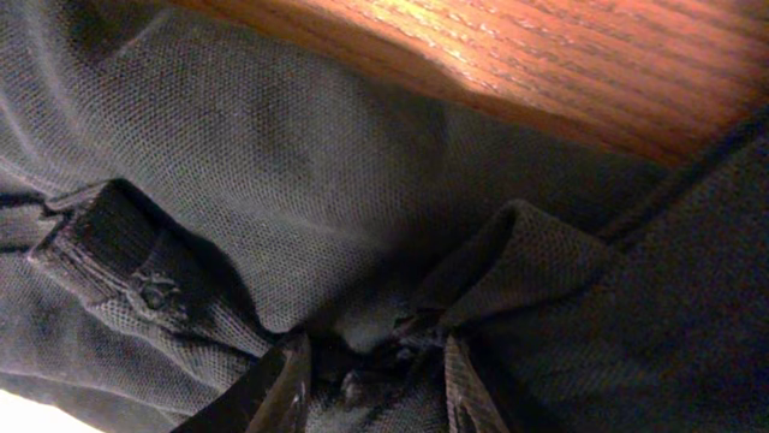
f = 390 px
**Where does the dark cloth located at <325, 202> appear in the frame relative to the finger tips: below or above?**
Above.

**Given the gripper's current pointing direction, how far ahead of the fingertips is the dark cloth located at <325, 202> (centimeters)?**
0.6 centimeters.

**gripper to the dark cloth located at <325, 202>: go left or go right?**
Left.

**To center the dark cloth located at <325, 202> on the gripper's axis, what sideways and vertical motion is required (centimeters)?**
1.2 centimeters left, 3.8 centimeters up.

